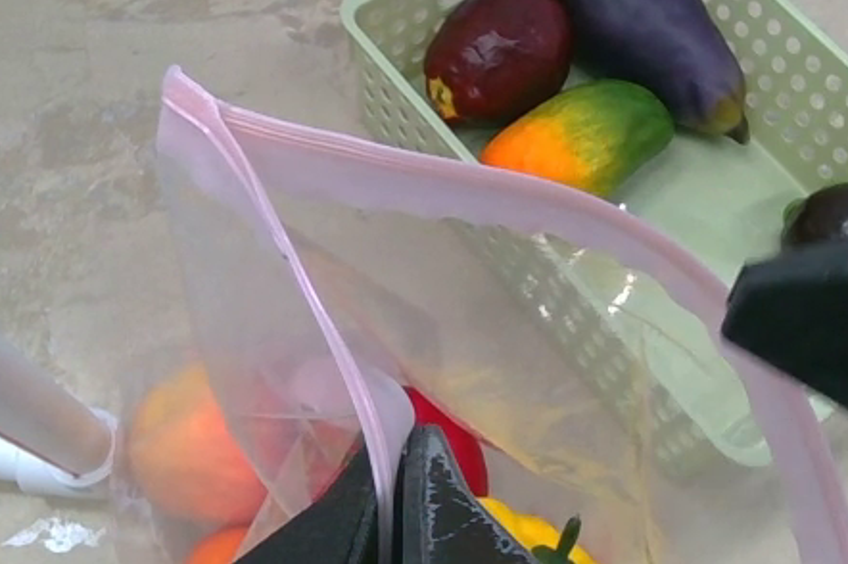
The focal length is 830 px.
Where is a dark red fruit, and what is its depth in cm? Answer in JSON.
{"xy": [499, 54], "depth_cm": 42.6}
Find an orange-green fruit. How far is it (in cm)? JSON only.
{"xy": [578, 137], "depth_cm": 42.0}
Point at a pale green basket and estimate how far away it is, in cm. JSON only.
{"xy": [392, 12], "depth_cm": 42.6}
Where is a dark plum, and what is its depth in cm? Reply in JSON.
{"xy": [845, 211], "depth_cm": 42.0}
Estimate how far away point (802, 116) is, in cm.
46.7
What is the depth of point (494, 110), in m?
0.44
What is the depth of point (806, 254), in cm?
10.8
